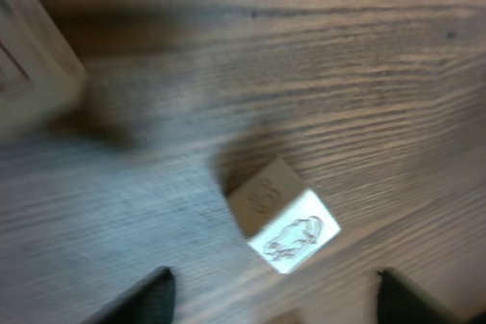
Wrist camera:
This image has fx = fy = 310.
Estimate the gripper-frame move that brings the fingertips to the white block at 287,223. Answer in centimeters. 0.7 cm right; 0.5 cm up; 2.4 cm forward.
